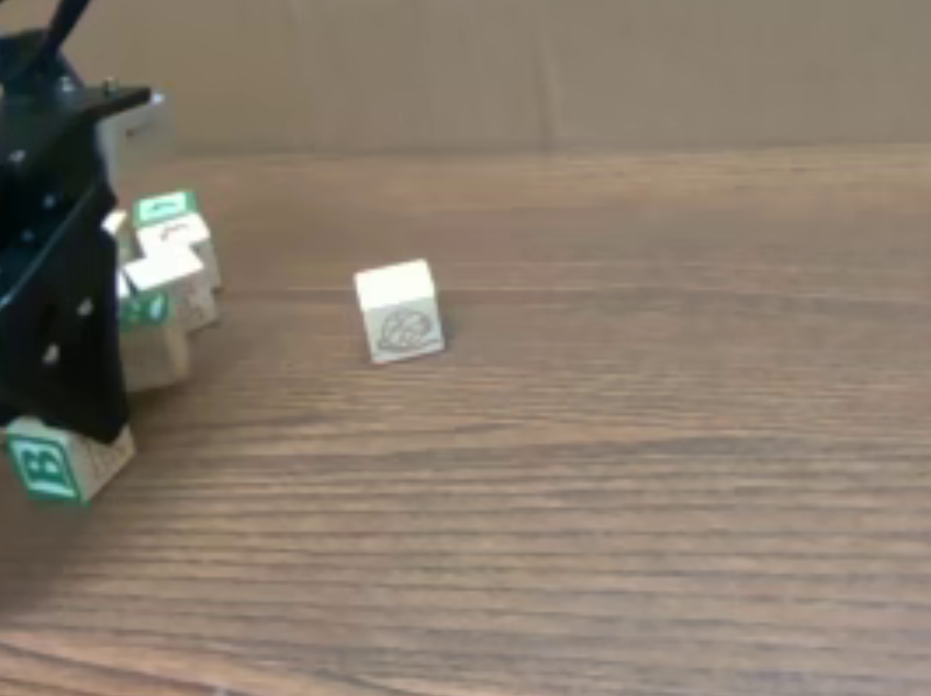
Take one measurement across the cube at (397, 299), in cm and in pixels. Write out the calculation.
True size ≈ 3.8 cm
Edge pixels: (390, 266), (409, 355)
Apparent size = √((409 - 390)² + (355 - 266)²) = 91 px
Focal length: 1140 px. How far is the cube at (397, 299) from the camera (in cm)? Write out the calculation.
Depth = focal length × true size / apparent size = 1140 × 3.8 / 91 = 47.6 cm
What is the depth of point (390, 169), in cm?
65.8
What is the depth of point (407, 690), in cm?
31.9
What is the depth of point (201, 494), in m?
0.409
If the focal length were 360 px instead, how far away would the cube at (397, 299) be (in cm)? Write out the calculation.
Depth = focal length × true size / apparent size = 360 × 3.8 / 91 = 15.0 cm
